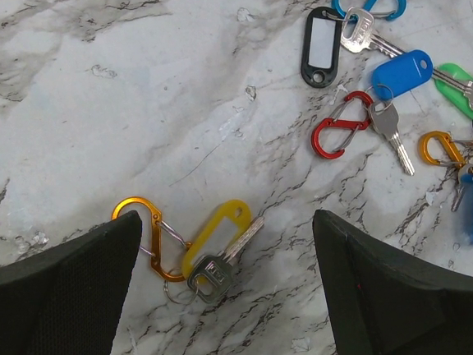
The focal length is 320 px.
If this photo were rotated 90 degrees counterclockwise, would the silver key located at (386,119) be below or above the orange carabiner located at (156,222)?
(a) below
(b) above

b

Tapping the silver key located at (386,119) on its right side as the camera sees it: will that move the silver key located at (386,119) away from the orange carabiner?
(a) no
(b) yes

a

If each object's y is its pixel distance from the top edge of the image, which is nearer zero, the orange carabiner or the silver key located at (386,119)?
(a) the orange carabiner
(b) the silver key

b

